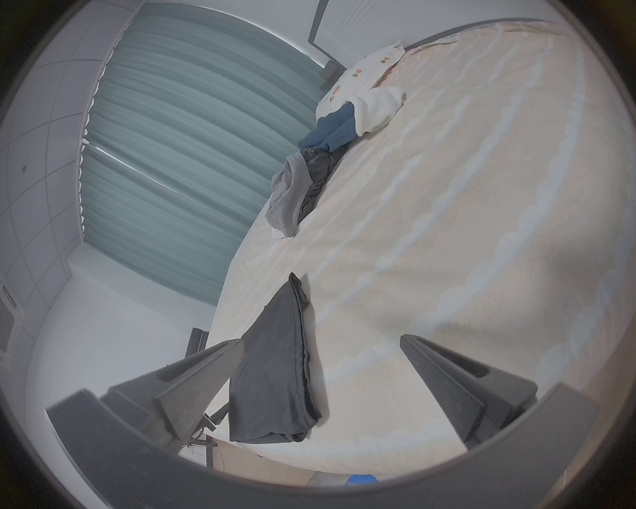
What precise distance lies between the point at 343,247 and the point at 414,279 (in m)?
0.122

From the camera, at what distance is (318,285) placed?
25.4 centimetres

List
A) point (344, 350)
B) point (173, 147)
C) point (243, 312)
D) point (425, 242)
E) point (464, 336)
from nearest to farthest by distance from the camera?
point (464, 336) → point (425, 242) → point (344, 350) → point (243, 312) → point (173, 147)

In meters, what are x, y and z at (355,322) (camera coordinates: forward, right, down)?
(0.170, 0.040, 0.071)

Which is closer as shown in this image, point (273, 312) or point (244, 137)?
point (273, 312)

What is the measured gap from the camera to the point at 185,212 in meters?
1.561

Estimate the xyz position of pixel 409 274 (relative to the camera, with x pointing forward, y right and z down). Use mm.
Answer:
(144, 83, 18)

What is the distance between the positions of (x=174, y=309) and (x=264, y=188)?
2203 millimetres

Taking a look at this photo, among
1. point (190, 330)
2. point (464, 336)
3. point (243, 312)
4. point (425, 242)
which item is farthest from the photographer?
point (190, 330)

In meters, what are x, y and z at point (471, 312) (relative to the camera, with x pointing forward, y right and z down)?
(0.088, 0.104, 0.039)

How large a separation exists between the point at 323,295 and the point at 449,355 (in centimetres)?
18.7

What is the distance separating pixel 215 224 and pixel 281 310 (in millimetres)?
1854

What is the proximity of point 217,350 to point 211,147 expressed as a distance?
1806 millimetres

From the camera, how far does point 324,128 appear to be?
35.3 cm

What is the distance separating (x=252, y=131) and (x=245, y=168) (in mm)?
341

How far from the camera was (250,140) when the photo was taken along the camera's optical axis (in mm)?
1295

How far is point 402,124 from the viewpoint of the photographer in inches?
9.44

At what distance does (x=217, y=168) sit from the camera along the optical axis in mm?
1385

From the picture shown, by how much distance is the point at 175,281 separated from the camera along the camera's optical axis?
81.35 inches

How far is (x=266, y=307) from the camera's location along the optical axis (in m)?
0.327

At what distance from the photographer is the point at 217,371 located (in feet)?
0.212

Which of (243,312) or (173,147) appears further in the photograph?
(173,147)

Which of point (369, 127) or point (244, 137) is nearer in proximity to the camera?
point (369, 127)
